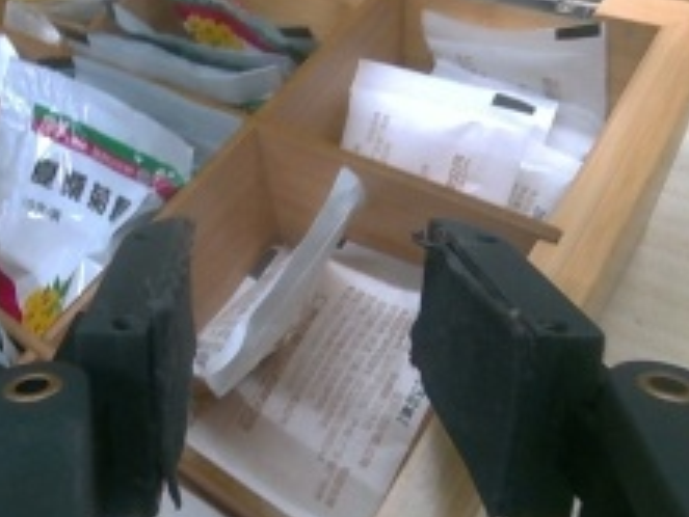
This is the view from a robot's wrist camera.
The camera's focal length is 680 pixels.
Estimate the camera's range to the spot at (35,347).
A. 4.8 inches
B. 3.3 inches
A. 4.8 inches
Estimate the camera's range to the spot at (260,347).
A. 0.8 inches
B. 1.5 inches
C. 2.7 inches
D. 5.0 inches
D. 5.0 inches
Estimate the camera's range to the spot at (559,88).
A. 3.4 inches
B. 7.3 inches
B. 7.3 inches
